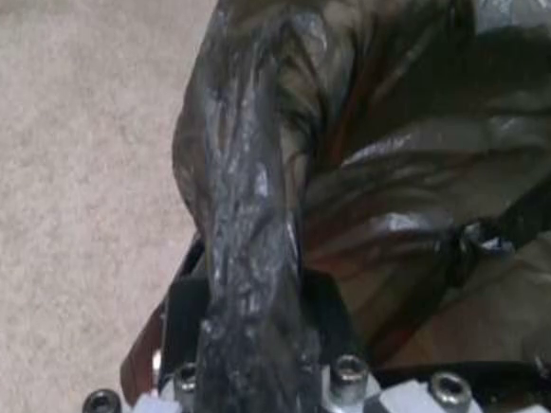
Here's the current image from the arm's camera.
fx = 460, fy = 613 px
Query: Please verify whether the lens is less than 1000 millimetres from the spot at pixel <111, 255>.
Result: Yes
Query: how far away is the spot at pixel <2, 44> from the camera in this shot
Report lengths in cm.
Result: 88.4
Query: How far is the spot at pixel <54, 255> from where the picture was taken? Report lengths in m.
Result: 0.628
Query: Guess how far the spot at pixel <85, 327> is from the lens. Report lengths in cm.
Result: 57.8
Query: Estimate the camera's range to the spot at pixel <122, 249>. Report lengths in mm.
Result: 668
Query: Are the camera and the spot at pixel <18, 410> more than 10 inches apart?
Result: Yes
